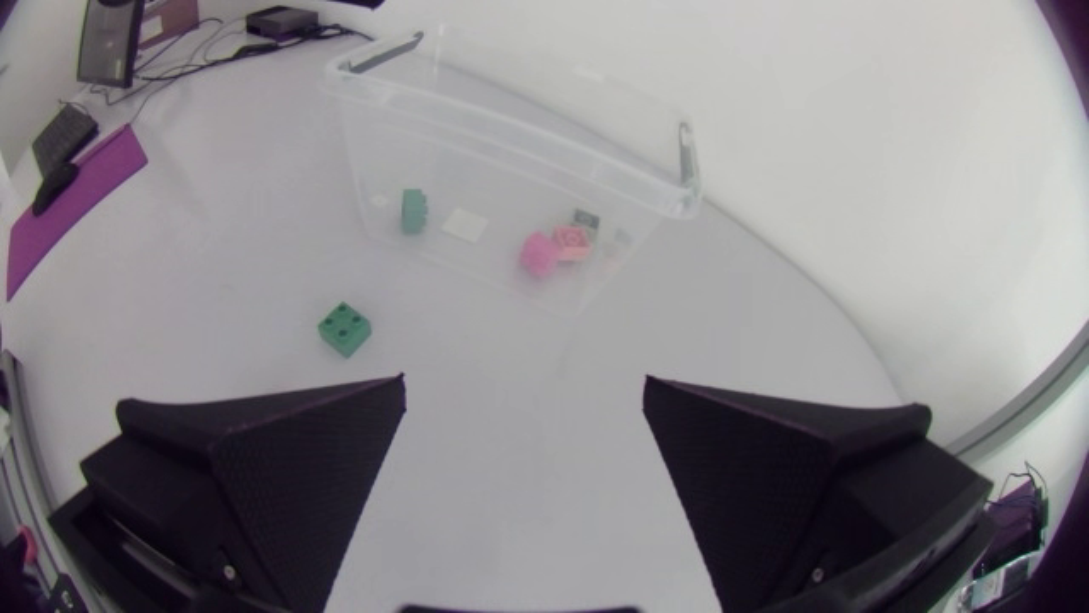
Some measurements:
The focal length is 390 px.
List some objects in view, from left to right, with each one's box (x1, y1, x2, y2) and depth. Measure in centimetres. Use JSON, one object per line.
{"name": "green toy block", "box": [318, 301, 371, 358], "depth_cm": 27.3}
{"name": "clear plastic bin", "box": [325, 27, 701, 315], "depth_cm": 24.6}
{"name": "teal toy block", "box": [402, 189, 429, 235], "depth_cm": 31.8}
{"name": "bright pink toy block", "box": [521, 232, 562, 278], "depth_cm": 31.1}
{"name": "bright pink toy block", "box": [553, 226, 592, 262], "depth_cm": 28.4}

